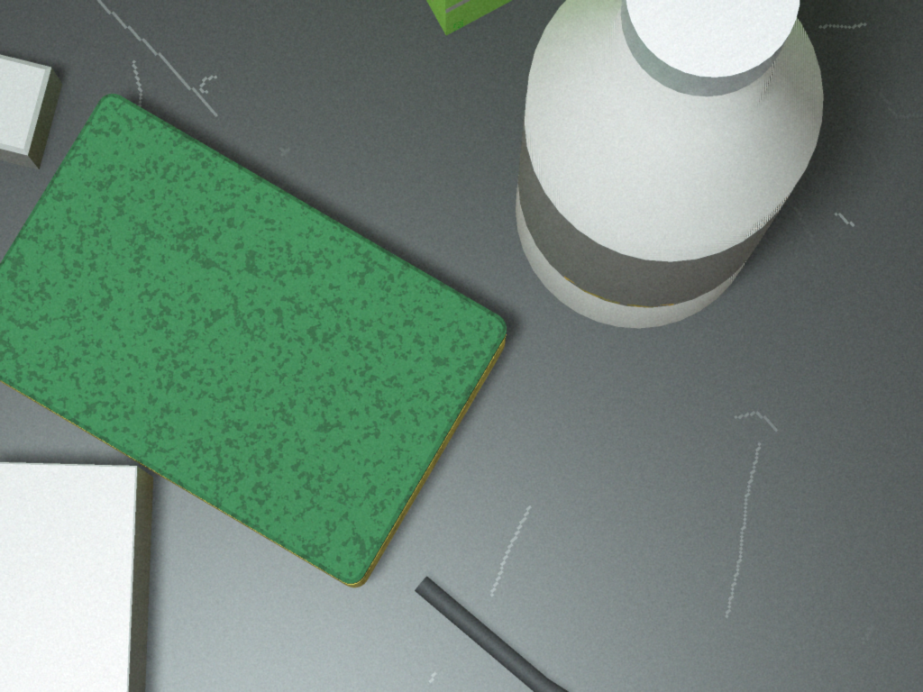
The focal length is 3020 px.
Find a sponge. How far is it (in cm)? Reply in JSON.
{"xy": [238, 340], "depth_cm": 71.3}
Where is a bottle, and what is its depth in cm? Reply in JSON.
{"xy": [661, 149], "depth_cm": 57.5}
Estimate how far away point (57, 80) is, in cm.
74.3
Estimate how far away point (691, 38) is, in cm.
51.8
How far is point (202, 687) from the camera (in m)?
0.735
